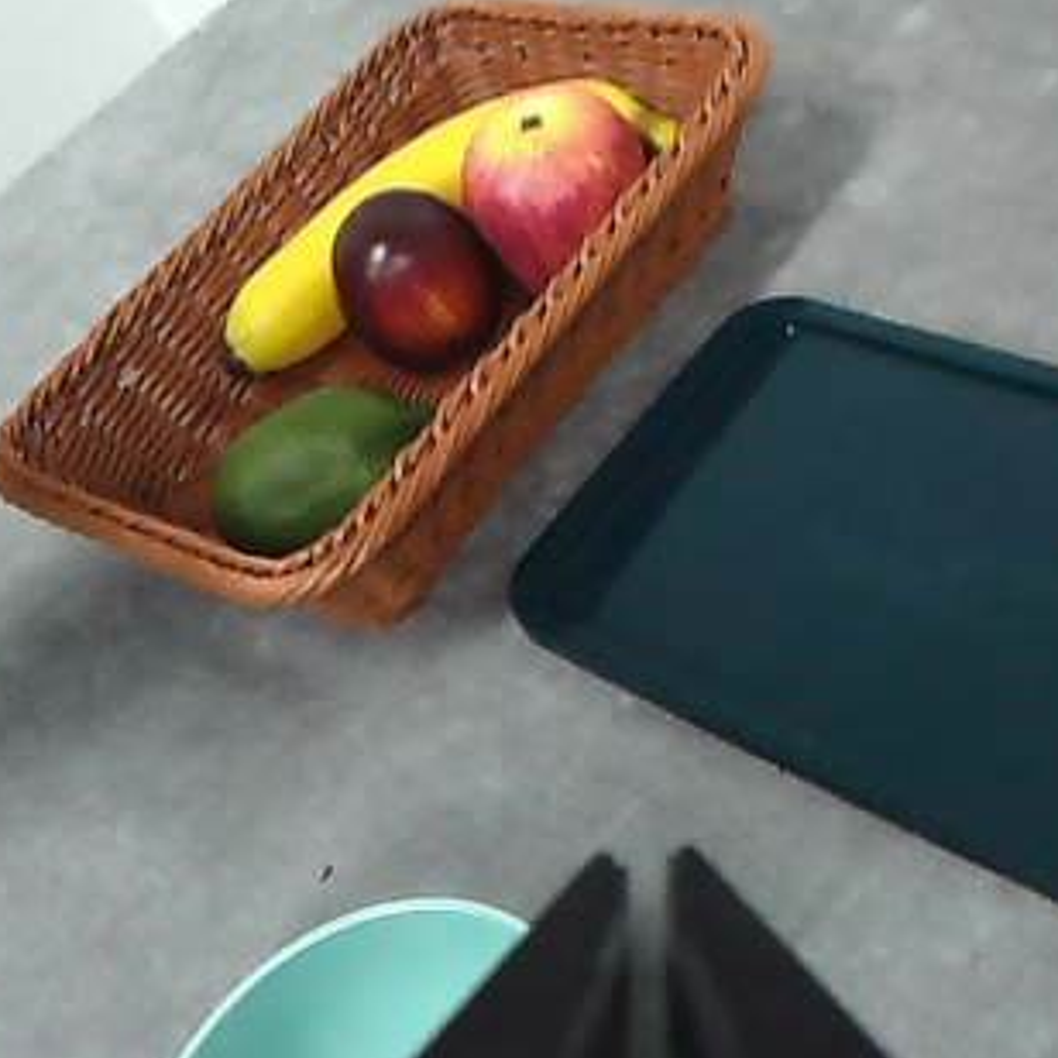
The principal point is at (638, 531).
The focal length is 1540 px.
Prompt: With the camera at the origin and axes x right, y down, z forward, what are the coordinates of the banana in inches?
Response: (-5.2, -3.4, 23.1)

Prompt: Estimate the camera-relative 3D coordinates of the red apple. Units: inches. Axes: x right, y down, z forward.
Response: (-1.2, -5.0, 21.6)

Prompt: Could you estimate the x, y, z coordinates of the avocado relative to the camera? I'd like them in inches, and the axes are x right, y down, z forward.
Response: (-4.2, -0.9, 19.9)

